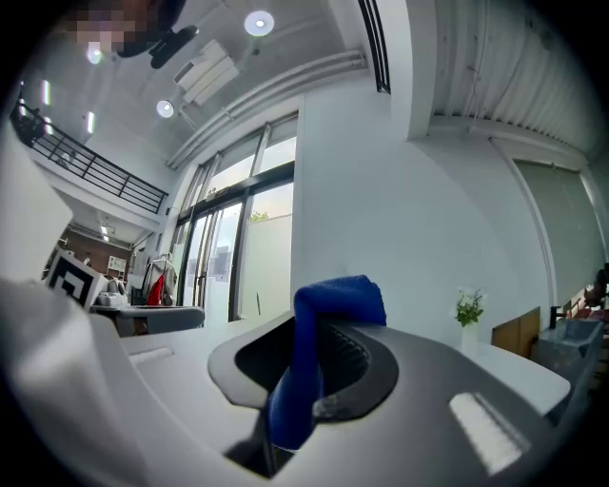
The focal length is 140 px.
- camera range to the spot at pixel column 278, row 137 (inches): 95.8
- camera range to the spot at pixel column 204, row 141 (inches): 117.9
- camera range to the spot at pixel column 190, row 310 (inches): 5.5
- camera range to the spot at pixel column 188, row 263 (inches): 88.2
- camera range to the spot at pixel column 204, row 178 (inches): 126.0
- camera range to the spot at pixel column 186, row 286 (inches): 82.4
